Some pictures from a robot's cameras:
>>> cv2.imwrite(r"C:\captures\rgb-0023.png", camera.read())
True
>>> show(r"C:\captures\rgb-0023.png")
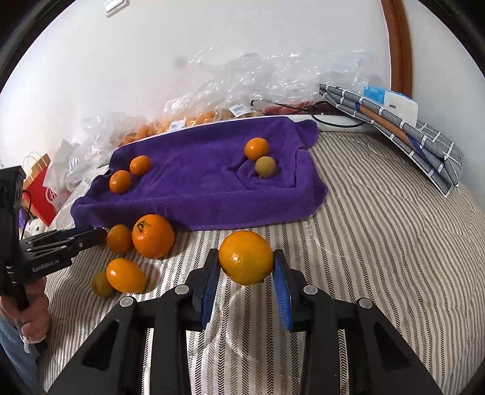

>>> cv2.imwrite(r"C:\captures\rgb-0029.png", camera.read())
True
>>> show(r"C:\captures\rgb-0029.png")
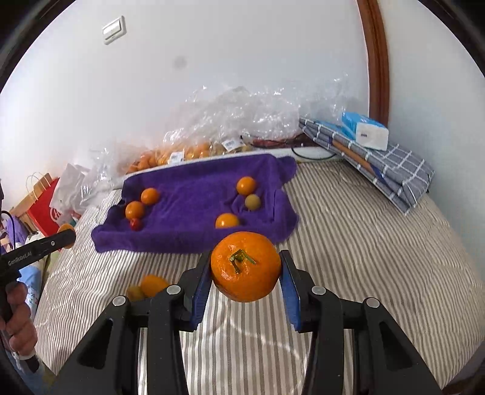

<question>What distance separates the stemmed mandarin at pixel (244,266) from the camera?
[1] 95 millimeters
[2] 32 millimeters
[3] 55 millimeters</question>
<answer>1</answer>
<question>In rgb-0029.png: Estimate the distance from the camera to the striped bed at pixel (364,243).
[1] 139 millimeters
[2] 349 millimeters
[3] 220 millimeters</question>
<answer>3</answer>
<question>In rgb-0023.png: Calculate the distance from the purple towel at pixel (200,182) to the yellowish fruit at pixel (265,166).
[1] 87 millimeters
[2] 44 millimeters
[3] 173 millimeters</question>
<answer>1</answer>
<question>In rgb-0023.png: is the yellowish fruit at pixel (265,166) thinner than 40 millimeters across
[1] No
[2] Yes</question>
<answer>2</answer>
